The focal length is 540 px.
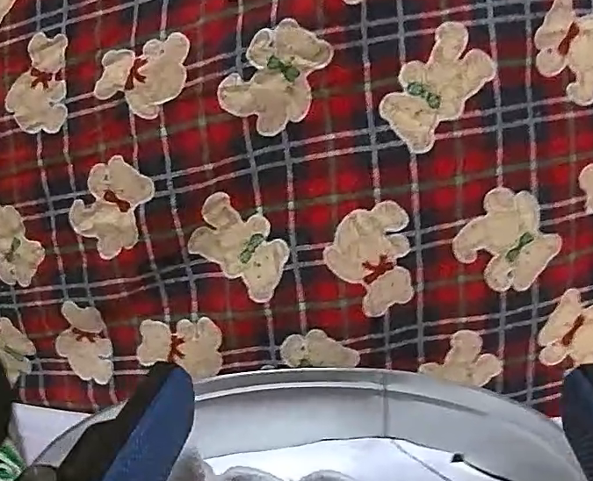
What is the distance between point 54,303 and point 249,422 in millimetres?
187

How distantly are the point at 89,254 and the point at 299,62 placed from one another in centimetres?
20.8

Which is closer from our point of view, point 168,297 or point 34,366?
point 168,297

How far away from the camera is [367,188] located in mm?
349

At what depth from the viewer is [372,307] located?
0.367m

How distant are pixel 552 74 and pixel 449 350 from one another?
20.7cm

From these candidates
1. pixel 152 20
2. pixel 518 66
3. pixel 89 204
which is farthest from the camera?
pixel 89 204

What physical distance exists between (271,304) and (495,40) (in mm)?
234

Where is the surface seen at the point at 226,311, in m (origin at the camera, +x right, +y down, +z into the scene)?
(-0.051, 0.051, 0.386)

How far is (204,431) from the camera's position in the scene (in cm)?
33.9

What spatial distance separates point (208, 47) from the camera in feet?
1.114

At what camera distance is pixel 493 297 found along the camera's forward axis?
0.358 meters

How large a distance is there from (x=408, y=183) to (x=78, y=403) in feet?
1.084

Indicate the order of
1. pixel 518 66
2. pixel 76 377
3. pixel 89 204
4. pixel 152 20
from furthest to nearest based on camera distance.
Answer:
pixel 76 377
pixel 89 204
pixel 152 20
pixel 518 66

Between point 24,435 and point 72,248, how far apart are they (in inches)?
6.32

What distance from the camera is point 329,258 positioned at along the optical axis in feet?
1.193

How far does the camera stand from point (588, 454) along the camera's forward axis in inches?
3.58

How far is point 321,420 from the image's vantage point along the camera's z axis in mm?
355

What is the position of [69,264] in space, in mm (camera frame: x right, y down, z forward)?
(-176, 19, 393)

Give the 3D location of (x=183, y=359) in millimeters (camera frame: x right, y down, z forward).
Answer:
(-88, 90, 401)

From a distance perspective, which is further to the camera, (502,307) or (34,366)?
(34,366)

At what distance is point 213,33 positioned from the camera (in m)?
0.338

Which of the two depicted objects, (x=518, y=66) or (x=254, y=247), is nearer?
(x=518, y=66)
